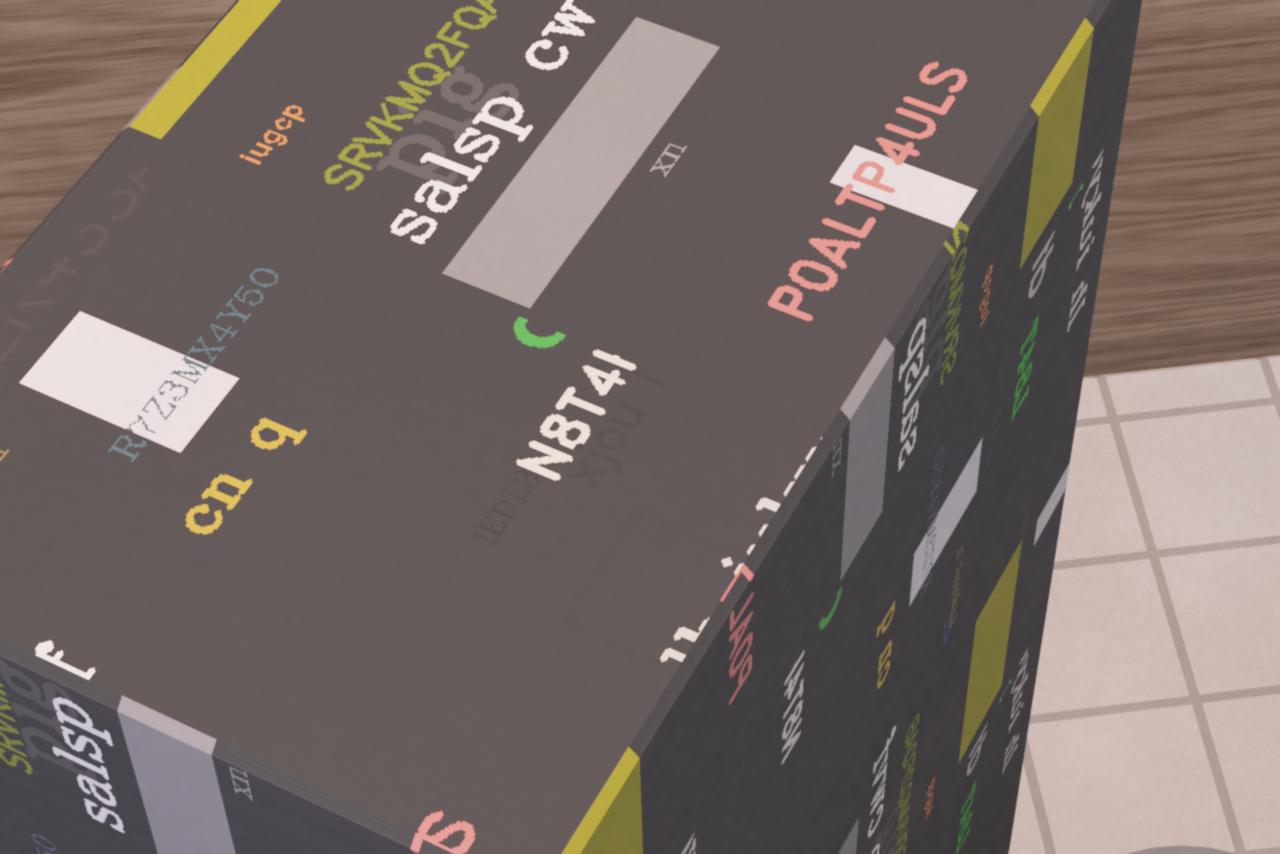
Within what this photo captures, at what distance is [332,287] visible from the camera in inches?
8.57

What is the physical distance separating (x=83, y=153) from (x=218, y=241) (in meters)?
0.557

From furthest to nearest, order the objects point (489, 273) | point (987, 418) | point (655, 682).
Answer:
1. point (987, 418)
2. point (489, 273)
3. point (655, 682)

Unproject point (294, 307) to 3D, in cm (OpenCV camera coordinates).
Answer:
(-2.5, -0.9, 21.7)

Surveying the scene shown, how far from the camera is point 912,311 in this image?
0.709ft

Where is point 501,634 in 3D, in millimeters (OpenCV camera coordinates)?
(-9, 14, 198)

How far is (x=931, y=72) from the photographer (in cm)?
23.0

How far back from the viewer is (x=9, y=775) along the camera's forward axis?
0.701 ft

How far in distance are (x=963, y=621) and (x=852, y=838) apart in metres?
0.024

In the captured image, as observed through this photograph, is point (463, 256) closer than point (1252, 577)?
Yes

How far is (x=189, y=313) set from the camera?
0.216 meters

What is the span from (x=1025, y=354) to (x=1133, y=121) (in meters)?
0.564

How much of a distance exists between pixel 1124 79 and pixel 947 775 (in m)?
0.080

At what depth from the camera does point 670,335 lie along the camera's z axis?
0.703 feet

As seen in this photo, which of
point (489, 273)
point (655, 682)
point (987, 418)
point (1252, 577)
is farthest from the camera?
point (1252, 577)

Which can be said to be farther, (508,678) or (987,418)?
(987,418)

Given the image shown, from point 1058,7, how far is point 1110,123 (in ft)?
0.070

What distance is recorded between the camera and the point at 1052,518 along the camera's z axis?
29.9 cm

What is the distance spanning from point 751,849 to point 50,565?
0.062m

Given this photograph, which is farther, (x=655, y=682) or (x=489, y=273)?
(x=489, y=273)

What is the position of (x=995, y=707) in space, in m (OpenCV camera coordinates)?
(0.037, 0.029, 0.309)

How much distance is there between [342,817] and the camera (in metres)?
0.191

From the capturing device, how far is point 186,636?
0.652 feet
